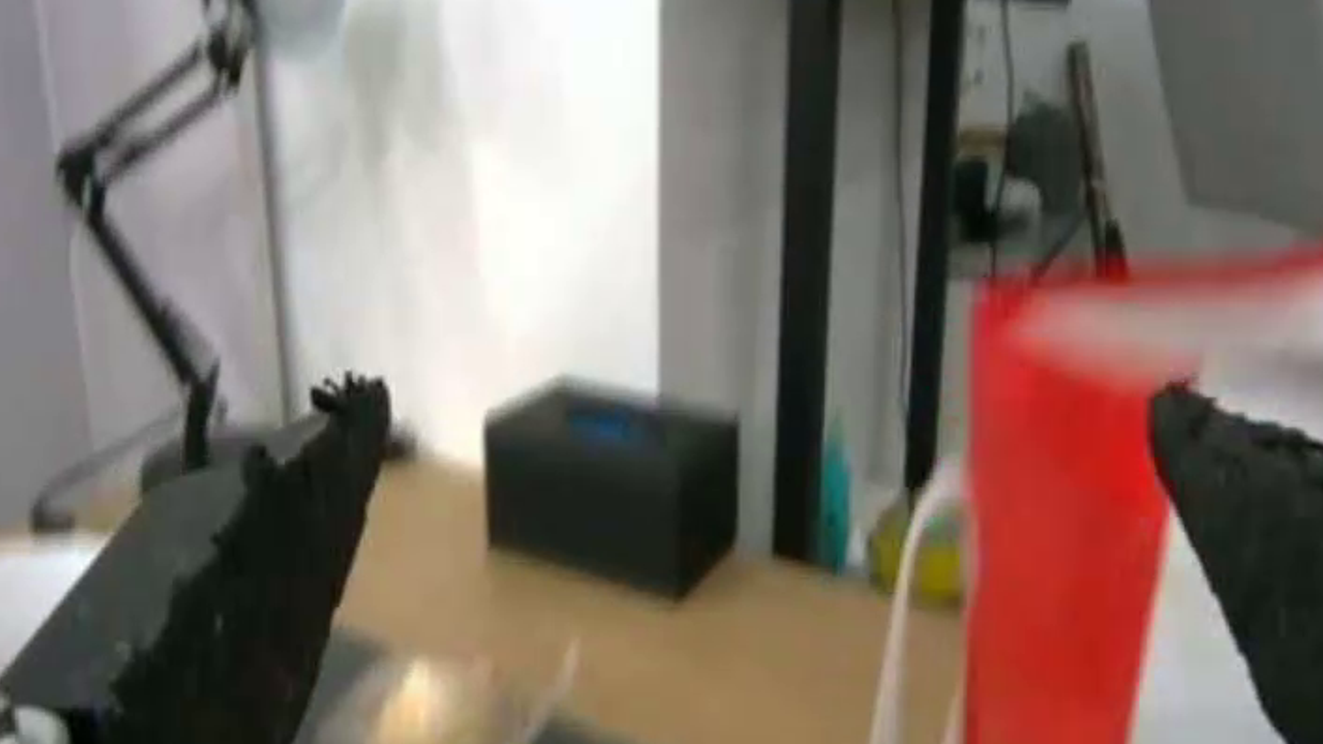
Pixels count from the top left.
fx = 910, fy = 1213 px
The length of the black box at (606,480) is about 23.3 cm.
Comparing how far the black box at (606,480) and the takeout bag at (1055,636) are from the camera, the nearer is the takeout bag.
